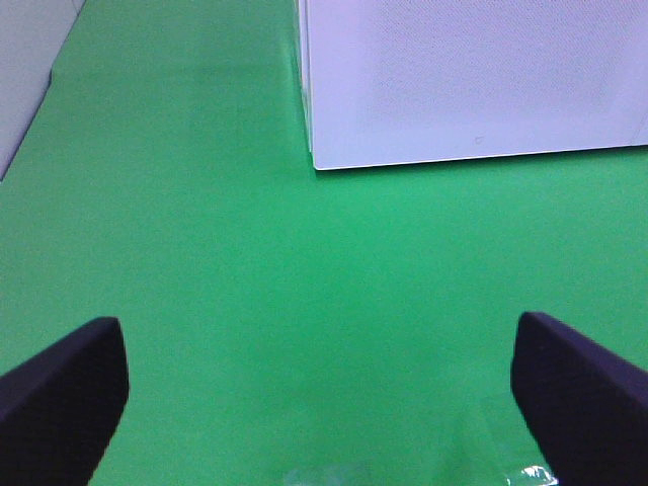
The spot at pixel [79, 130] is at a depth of 62.1 centimeters.
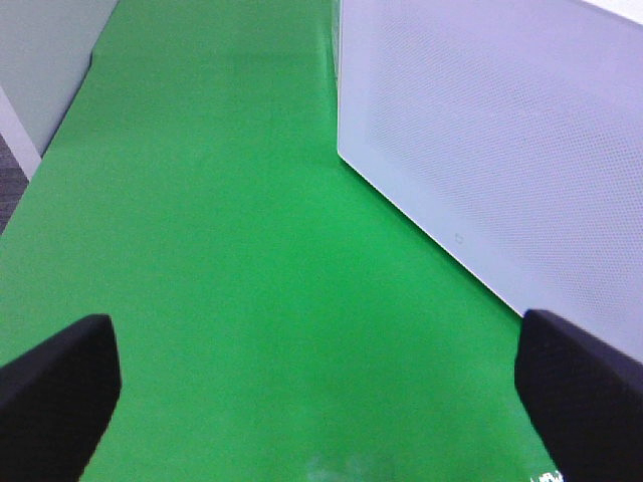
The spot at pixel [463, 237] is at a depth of 43.5 centimeters.
